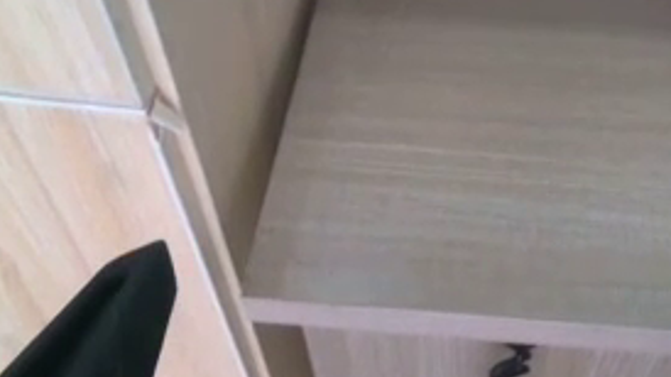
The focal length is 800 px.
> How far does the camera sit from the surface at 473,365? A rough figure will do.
roughly 53 cm
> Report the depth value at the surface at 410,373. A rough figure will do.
roughly 55 cm
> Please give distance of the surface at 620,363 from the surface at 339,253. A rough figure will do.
roughly 19 cm
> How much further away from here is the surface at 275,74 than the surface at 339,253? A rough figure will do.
roughly 11 cm
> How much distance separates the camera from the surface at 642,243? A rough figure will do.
roughly 49 cm
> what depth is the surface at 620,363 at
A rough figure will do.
roughly 51 cm
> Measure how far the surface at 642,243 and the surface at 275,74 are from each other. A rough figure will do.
roughly 28 cm
